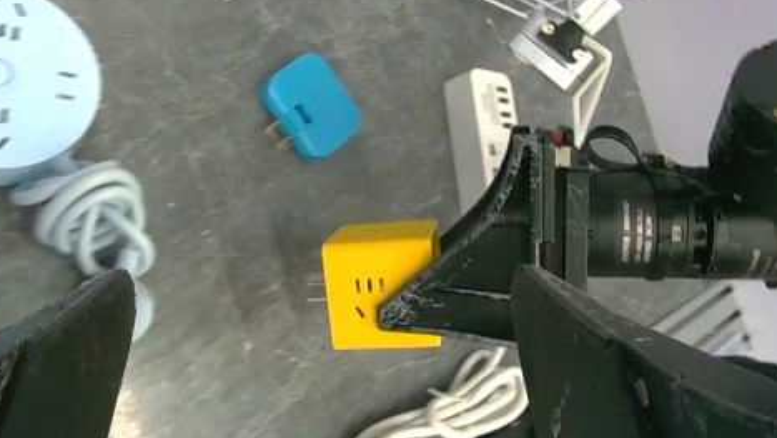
Q: Do I correct left or right to get aligned with the yellow cube adapter?
A: right
Q: lateral offset of the white USB power strip @ (481, 110) from the gripper fingers?
A: right 12.3 centimetres
Q: how far ahead of the gripper tips is the white USB power strip @ (481, 110) along its axis
A: 30.9 centimetres
Q: How far ahead along the tool axis is the yellow cube adapter from the TCP?
A: 11.6 centimetres
